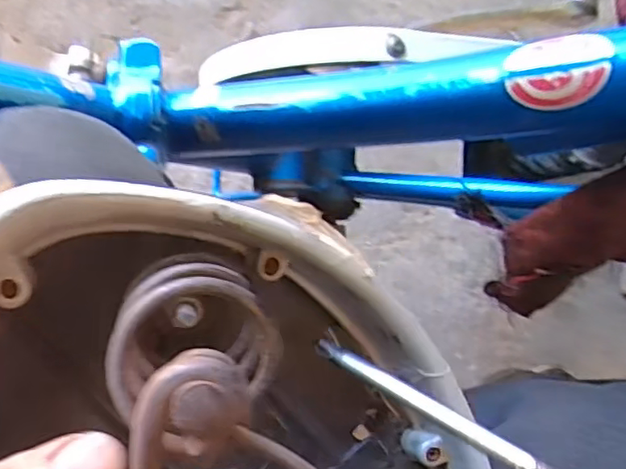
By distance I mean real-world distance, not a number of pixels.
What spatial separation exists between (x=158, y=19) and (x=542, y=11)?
20.42 inches

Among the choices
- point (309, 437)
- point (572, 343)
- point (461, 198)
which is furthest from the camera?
point (572, 343)

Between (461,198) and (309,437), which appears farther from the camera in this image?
(461,198)

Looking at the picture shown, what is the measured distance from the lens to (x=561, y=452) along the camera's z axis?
27.0 centimetres

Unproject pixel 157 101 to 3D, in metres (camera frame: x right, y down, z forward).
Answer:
(-0.080, -0.067, 0.300)

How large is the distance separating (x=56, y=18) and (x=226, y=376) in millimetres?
753

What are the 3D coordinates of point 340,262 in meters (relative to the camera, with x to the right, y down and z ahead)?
(0.007, 0.009, 0.185)

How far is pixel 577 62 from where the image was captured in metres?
0.247

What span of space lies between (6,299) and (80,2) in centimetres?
71.7

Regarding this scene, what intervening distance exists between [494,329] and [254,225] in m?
0.652

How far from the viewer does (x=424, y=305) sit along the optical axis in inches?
29.27

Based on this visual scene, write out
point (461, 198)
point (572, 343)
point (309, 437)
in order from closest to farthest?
1. point (309, 437)
2. point (461, 198)
3. point (572, 343)

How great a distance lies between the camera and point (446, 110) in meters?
0.273

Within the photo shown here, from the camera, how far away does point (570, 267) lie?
0.333 m

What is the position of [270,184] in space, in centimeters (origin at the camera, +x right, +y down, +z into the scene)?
(-3.1, -3.2, 40.2)

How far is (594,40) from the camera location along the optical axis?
250 millimetres

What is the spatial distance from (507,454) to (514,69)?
15.9 cm

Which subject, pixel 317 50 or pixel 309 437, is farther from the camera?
pixel 317 50

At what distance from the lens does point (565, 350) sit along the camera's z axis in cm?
76.5

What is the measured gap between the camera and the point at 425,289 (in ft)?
2.466

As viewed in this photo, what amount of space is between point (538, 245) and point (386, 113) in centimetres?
11.7

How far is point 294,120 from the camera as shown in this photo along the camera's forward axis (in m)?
0.294
